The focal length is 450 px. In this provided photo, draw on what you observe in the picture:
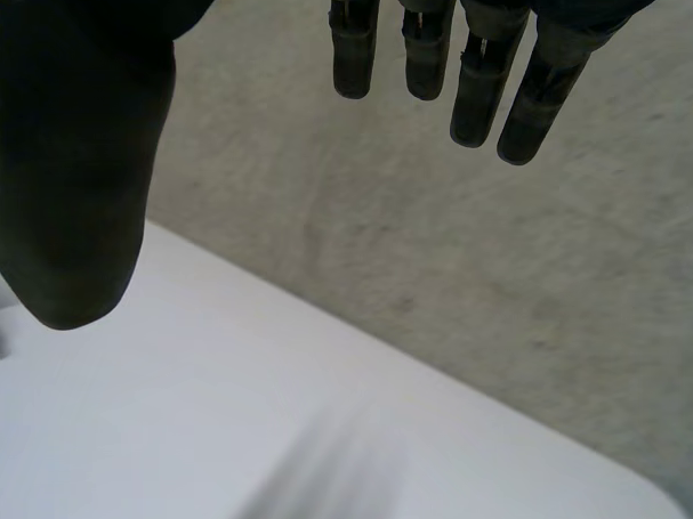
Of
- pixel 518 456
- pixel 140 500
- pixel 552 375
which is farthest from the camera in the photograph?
pixel 552 375

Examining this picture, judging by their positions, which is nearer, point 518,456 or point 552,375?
point 518,456

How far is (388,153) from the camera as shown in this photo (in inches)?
26.83

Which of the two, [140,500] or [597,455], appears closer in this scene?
[140,500]

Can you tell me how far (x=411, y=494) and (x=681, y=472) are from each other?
464 millimetres

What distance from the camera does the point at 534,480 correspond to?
20.28 inches

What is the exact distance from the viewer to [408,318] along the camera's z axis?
71.2cm

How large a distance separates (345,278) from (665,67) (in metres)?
0.511

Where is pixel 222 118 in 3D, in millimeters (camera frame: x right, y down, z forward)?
(-210, -240, 754)

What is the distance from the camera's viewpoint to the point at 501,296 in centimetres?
66.4

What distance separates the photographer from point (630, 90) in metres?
0.578

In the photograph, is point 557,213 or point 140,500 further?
point 557,213

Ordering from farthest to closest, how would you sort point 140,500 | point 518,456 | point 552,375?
point 552,375 > point 518,456 > point 140,500

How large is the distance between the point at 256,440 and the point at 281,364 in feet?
0.465

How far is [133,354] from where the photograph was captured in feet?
1.445

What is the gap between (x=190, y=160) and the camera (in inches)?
30.92

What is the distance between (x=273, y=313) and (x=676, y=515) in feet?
1.926

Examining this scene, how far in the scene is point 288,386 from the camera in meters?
0.500

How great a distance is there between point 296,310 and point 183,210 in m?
0.292

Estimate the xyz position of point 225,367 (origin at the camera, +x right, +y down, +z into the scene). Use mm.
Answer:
(-130, 117, 482)

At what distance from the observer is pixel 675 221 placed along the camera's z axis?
1.918 feet

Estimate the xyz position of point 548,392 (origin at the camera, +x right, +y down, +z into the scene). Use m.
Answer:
(0.297, 0.197, 0.665)

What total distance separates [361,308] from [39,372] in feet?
1.509
